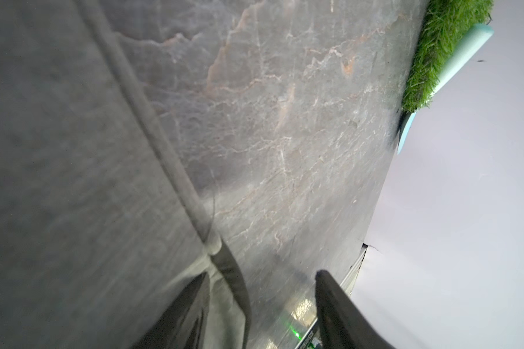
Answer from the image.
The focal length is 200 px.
Where does the turf at column 451, row 16 sit, left or right, with respect to the gripper?
Answer:
With respect to the fingers, the turf at column 451, row 16 is located on the right.
How far to go forward till I'm level with the turf at column 451, row 16?
Answer:
The along-axis distance from the fingertips to the turf at column 451, row 16 works out to 224 mm.
